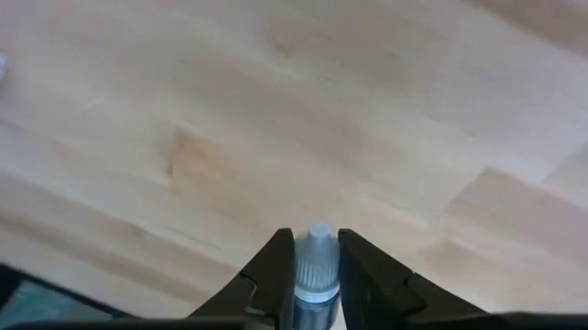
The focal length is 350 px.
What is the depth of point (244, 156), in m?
0.156
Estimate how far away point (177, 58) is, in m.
0.132
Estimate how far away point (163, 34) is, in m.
0.127
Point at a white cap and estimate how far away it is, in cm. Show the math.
Location: (317, 250)
Opposite edges: (317, 222), (317, 302)
Size in pixels = 302 - 222 = 80 px
Real size ≈ 2.4 cm
Distance = focal length * real size / size in pixels = 350 * 2.4 / 80 = 10.5 cm
